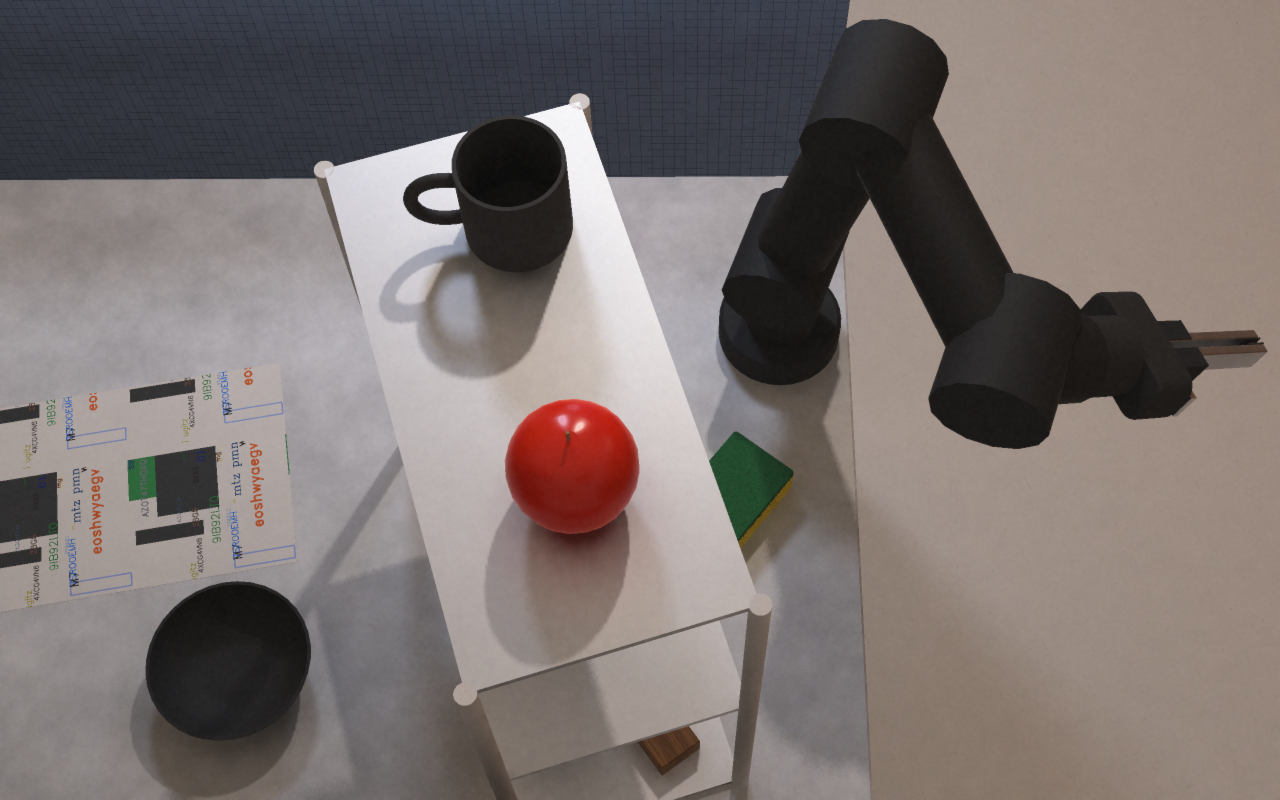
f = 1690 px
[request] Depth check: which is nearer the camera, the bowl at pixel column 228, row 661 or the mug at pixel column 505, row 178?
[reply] Of the two, the bowl at pixel column 228, row 661 and the mug at pixel column 505, row 178, the one nearest the camera is the mug.
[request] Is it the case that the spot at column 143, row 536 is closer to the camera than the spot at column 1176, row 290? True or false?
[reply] true
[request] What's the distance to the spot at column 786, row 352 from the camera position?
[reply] The spot at column 786, row 352 appears at a camera distance of 5.2 feet.
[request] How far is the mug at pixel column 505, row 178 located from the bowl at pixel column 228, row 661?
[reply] The segment joining the mug at pixel column 505, row 178 and the bowl at pixel column 228, row 661 has a length of 1.9 feet.
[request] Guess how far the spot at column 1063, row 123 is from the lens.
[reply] The spot at column 1063, row 123 has a depth from the camera of 9.4 feet.
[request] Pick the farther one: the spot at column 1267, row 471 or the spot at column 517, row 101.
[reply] Given the spot at column 1267, row 471 and the spot at column 517, row 101, the farther one from the lens is the spot at column 1267, row 471.
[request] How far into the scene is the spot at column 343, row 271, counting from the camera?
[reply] As far as I can tell, the spot at column 343, row 271 is 5.5 feet from the camera.
